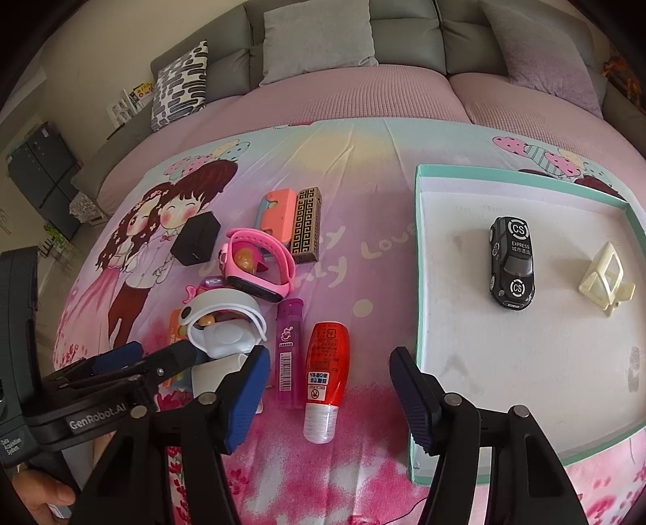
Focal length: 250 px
Operator: Which direction, right or left, would you tug the black toy car to get it farther from the middle of the image?
Robot: right
Operator: When shrinking the frame from the right edge only, which survives the crop longest, the black toy car or the purple lighter?
Robot: the purple lighter
Operator: Taking the top-left corner as the origin, which would have the maximum y pixel coordinate, the black toy car or the purple lighter?
Robot: the purple lighter
Operator: After mirroring the image top-to-bottom, which would appear higher, the purple lighter or the black toy car?
Robot: the purple lighter
Operator: If the robot finishes with the white watch at column 225, row 323 and moves on to the red bottle at column 326, row 363, is its sideways motion in the image to the right or left?
Robot: right
